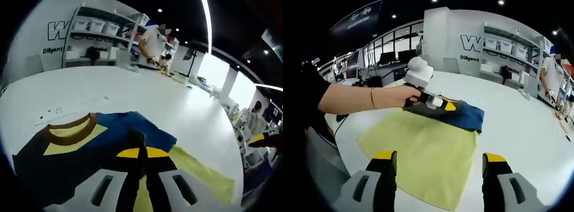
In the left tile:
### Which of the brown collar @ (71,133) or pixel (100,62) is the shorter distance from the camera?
the brown collar @ (71,133)

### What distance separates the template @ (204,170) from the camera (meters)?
0.14 meters

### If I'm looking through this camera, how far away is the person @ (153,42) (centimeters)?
113 centimeters

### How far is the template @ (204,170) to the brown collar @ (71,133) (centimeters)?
30 centimeters

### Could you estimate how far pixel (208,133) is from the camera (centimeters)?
29 centimeters

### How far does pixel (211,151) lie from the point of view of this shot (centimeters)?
20 centimeters

